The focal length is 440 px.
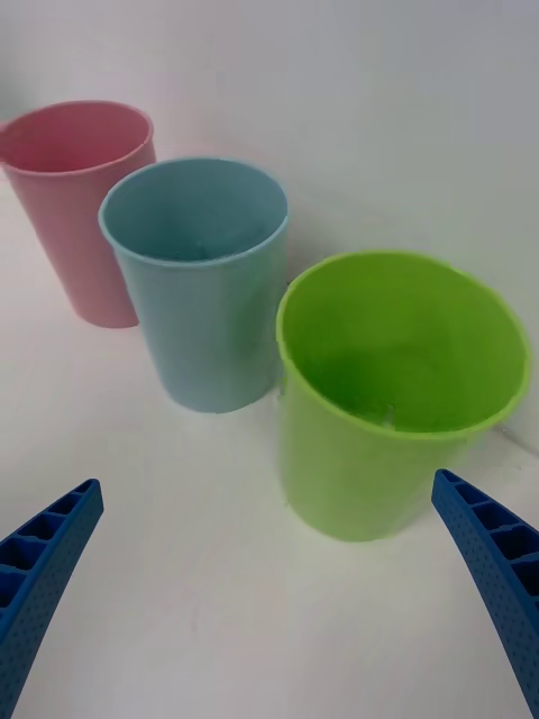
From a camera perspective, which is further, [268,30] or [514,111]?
[268,30]

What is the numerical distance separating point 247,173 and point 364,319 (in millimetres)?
187

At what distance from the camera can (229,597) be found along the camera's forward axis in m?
0.385

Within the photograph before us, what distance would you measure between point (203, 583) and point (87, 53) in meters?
0.733

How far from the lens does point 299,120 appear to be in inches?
18.29

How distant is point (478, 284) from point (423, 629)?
28.9 centimetres

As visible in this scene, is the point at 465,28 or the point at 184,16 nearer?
the point at 465,28

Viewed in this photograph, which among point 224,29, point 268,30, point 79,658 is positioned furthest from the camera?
point 224,29

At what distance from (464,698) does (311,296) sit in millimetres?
337

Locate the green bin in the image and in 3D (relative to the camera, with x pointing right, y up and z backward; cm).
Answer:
(393, 382), at (13.1, -2.0, -45.1)

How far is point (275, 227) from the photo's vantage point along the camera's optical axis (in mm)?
424

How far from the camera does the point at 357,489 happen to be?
0.321 m

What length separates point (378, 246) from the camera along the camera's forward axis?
484 millimetres

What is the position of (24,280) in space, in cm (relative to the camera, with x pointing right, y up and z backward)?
(-34.7, 11.9, -63.1)

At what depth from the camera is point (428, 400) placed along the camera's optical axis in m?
0.426

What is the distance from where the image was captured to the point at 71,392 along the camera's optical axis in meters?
0.516

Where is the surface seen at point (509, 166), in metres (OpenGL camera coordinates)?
(0.196, 0.158, -0.351)

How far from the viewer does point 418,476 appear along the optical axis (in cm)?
29.3
